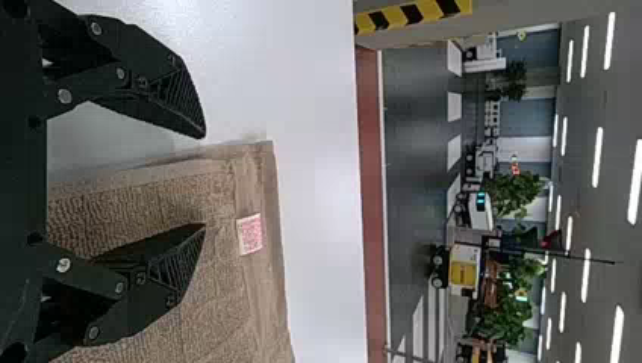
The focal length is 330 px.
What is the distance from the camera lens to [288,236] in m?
0.31

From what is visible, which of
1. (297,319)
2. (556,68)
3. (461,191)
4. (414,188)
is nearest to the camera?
(297,319)

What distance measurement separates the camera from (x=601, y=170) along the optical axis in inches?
255.72

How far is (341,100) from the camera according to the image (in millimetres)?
391

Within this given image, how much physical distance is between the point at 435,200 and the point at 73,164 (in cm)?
552.8

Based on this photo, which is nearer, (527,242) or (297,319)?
(297,319)

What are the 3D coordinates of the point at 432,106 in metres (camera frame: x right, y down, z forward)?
(1.682, -1.115, 4.955)

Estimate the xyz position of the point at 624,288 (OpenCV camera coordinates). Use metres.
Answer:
(4.682, 1.671, 5.019)

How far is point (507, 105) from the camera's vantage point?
13397 mm

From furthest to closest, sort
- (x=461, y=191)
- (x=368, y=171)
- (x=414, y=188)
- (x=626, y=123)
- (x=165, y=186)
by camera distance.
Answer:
1. (x=461, y=191)
2. (x=626, y=123)
3. (x=414, y=188)
4. (x=368, y=171)
5. (x=165, y=186)

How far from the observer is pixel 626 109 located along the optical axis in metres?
5.42

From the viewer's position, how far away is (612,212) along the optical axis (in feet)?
18.80

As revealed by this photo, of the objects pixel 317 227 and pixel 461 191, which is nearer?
pixel 317 227

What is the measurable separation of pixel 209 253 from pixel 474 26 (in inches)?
90.82

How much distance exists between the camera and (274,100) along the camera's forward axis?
0.29 m

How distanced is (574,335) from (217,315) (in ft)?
33.78

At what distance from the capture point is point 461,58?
7.45m

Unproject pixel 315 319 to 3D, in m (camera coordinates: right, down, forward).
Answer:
(-0.006, 0.156, 0.364)

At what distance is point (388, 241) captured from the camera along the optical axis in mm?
3380

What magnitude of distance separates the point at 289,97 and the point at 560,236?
6.81 metres

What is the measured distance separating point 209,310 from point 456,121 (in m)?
7.55

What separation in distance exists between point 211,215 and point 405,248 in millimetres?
3920

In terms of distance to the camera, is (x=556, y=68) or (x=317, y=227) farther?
(x=556, y=68)
